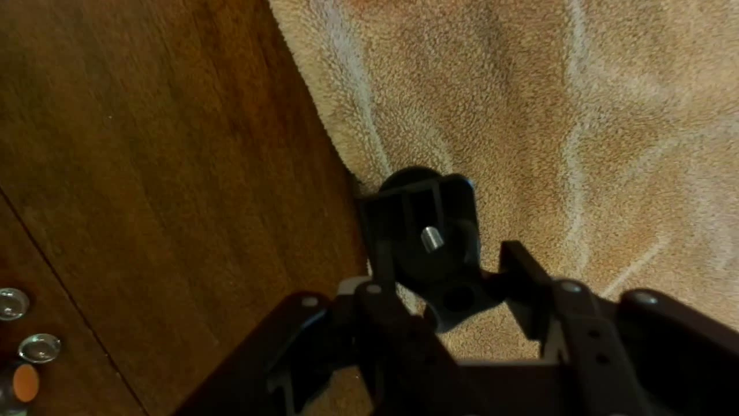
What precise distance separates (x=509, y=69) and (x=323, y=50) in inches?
4.25

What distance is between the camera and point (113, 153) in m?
0.214

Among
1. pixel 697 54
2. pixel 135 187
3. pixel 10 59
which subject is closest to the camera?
pixel 10 59

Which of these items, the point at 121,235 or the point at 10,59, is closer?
the point at 10,59

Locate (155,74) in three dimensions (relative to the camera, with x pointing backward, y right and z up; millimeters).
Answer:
(-204, -105, 66)

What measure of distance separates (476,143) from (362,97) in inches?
3.02

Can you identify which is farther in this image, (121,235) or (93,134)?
(121,235)

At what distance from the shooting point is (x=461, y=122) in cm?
24.9

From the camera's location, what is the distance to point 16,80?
0.191 m

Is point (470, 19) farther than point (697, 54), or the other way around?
point (697, 54)

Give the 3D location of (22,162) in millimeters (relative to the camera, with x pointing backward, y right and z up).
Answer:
(-205, -169, 24)

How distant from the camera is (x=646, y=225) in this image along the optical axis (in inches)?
12.65

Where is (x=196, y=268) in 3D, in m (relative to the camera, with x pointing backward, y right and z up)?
(-0.250, -0.104, -0.034)

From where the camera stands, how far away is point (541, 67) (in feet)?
0.812

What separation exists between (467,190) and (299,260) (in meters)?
0.121

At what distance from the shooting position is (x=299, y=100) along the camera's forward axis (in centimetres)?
22.6

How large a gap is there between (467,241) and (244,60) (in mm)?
140

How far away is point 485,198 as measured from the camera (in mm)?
276

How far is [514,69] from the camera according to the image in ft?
0.805

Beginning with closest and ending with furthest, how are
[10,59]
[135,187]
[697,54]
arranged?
[10,59] → [135,187] → [697,54]

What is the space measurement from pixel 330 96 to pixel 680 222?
290 millimetres

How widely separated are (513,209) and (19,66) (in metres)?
0.277

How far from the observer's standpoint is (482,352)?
13.20 inches
